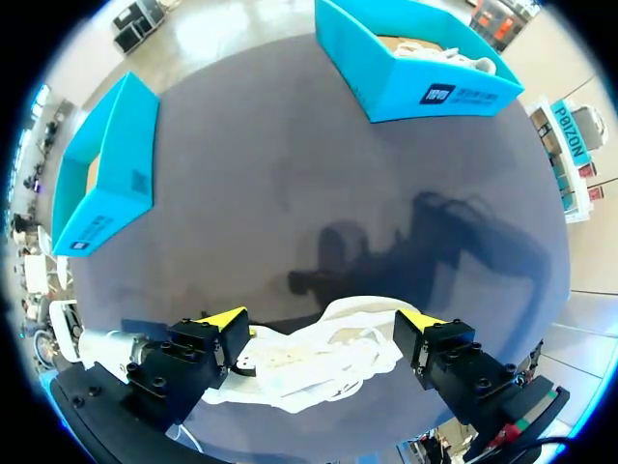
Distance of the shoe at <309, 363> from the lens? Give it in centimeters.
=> Along the camera's viewing axis, the shoe at <309, 363> is 16.6 cm out.
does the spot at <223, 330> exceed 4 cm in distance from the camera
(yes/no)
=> Yes
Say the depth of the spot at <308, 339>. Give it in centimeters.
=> Along the camera's viewing axis, the spot at <308, 339> is 18.4 cm out.
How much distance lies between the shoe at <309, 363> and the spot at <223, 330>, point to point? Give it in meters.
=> The vector from the shoe at <309, 363> to the spot at <223, 330> has a length of 0.123 m.
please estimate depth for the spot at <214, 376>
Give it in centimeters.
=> The z-distance from the camera to the spot at <214, 376> is 6.1 cm.
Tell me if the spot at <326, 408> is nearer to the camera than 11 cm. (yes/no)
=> No
